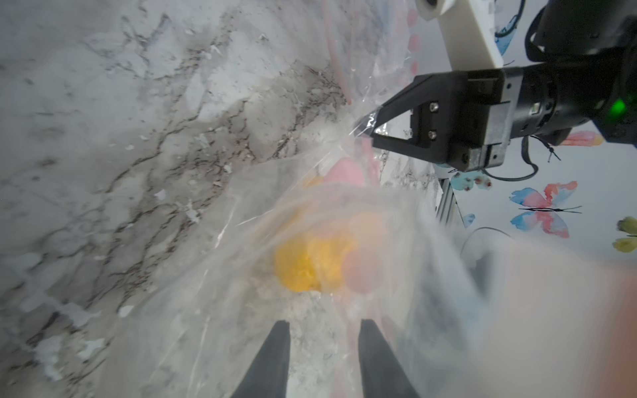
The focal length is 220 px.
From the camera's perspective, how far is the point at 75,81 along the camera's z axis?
12.6cm

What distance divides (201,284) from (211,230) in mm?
35

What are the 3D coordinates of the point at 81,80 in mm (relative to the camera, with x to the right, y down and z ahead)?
(-137, -66, 127)

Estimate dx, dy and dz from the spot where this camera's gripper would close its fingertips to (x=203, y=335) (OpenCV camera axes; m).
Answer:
(-0.080, 0.034, 0.056)

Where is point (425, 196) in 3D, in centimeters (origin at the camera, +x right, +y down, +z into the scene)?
(22.4, -1.3, 48.2)

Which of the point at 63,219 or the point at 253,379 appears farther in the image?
the point at 63,219

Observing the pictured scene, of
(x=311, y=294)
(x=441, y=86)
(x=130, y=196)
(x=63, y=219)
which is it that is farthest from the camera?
(x=311, y=294)

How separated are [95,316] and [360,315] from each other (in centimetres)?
22.0

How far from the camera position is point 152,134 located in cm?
14.7

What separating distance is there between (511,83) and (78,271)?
272 mm

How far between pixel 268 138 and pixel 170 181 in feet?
0.300

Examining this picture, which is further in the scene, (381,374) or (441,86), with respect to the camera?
(441,86)

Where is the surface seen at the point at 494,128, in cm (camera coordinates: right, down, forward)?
(11.7, -4.7, 15.1)

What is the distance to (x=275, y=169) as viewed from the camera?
0.211m

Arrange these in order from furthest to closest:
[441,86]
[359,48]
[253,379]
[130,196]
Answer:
[359,48] > [441,86] > [130,196] > [253,379]

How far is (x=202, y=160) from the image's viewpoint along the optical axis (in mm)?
167

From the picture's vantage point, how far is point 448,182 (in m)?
0.630

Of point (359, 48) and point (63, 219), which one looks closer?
point (63, 219)

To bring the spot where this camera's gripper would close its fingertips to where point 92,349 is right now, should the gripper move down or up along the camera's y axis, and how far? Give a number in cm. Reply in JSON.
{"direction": "down", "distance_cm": 2.0}

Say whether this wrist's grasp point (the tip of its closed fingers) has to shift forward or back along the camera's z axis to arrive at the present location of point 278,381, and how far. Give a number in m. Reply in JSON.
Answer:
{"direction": "back", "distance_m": 0.024}

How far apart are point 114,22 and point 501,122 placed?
259 mm

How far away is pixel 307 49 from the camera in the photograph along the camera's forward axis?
27.3 cm

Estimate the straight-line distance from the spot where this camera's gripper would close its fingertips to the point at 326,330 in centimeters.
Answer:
15.2

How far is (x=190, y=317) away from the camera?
148 mm

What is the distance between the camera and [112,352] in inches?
4.73

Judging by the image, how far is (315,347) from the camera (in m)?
0.216

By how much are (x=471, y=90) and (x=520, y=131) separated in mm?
52
